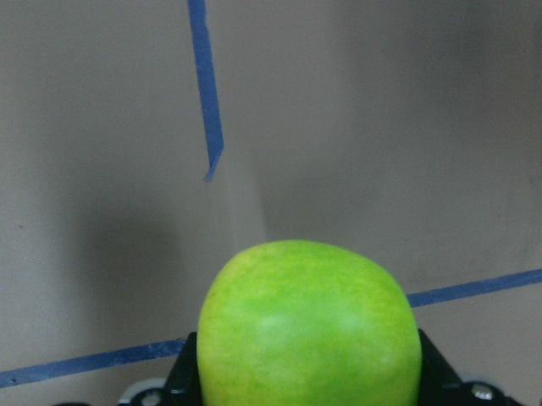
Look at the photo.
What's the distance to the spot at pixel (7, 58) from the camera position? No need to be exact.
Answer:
~20 cm.
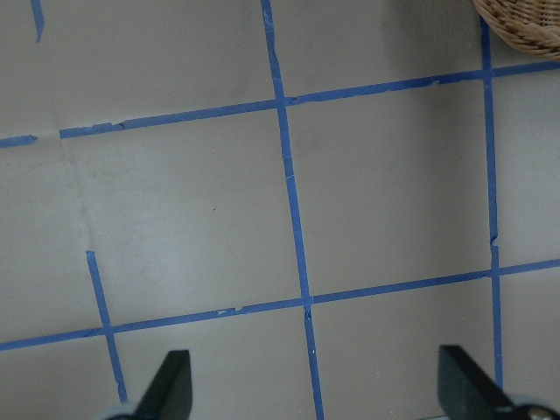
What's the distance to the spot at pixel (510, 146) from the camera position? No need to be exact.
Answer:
~48 cm.
